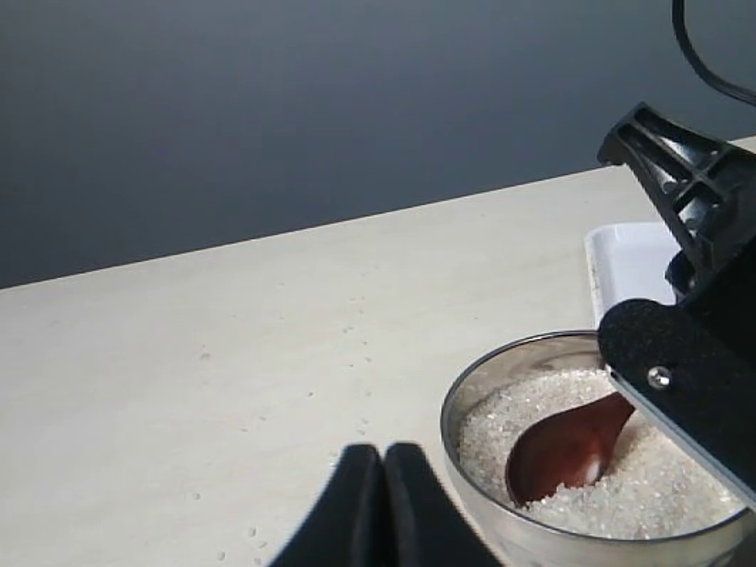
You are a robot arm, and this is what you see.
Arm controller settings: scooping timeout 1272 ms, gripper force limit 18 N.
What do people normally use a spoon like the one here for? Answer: It is normally used for scooping, stirring or serving food.
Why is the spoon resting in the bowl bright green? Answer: It isn't green; it's reddish-brown.
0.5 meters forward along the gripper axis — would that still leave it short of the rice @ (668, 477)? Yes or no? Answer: No
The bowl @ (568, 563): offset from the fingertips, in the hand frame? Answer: 0.076 meters to the right, then 0.121 meters down, then 0.127 meters forward
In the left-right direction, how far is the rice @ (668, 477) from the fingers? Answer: 0.140 meters to the right
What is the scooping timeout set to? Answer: 1272 ms
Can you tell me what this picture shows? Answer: A black robotic gripper is seen over a pale tabletop, near a metal bowl of white grains with a dark red spoon in it, with a white tray partly visible behind.
